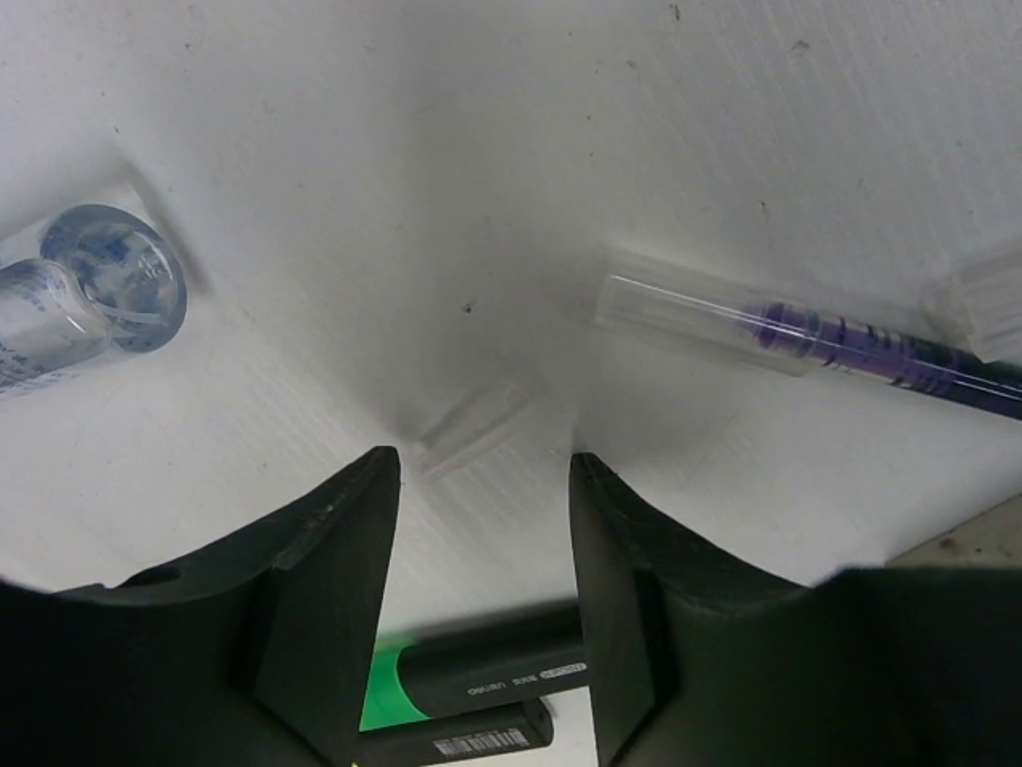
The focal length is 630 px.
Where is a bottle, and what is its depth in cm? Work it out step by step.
Location: (101, 291)
Opposite edges: (53, 219), (100, 360)
Span in the image = sqrt((100 - 53)^2 + (360 - 219)^2) = 149 px
Real span: about 2.8 cm
Depth = focal length * real span / span in the image = 630 * 2.8 / 149 = 11.8 cm
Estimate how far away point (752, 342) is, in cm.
12.3
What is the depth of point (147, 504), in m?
0.192
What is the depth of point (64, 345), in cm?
12.3
